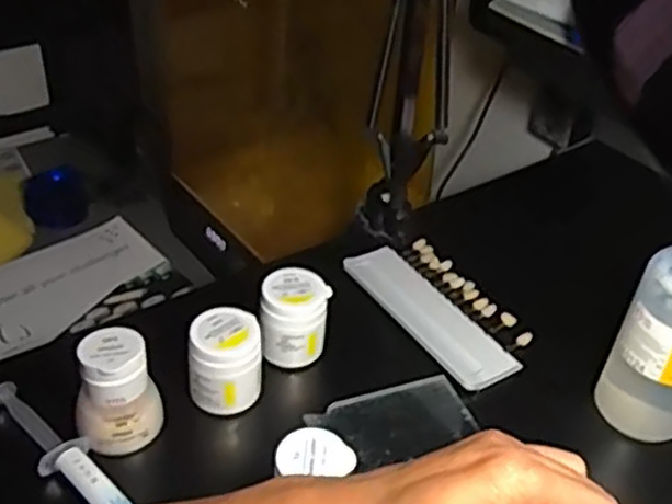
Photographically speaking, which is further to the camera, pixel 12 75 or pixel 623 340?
pixel 12 75

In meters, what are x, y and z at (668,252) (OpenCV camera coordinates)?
(0.196, 0.000, 0.457)

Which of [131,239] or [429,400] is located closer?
[429,400]

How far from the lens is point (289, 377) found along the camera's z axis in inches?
20.43

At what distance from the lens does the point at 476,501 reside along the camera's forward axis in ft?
1.013

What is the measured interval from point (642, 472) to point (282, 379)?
0.243 meters

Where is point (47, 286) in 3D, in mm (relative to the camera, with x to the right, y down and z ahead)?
(-311, 37, 841)

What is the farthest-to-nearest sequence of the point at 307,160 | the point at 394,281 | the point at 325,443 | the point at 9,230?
1. the point at 9,230
2. the point at 307,160
3. the point at 394,281
4. the point at 325,443

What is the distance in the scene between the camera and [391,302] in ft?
1.893

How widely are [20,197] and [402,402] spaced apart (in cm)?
62.4

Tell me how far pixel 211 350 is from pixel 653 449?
293 mm

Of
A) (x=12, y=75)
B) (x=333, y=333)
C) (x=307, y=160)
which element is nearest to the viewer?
(x=333, y=333)

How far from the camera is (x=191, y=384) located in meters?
0.479

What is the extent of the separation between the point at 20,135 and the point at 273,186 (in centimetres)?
48.5

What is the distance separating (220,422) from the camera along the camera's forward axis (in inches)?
19.09

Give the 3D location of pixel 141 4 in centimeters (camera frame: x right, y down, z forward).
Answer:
(-23.9, -30.4, 95.7)

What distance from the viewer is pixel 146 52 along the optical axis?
3.342 ft

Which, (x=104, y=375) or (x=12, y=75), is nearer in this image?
(x=104, y=375)

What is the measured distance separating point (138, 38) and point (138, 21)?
2.7cm

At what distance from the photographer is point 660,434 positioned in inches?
19.82

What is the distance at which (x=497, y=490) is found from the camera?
1.021ft

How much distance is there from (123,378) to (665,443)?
0.343 m

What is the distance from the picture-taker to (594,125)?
0.811 meters
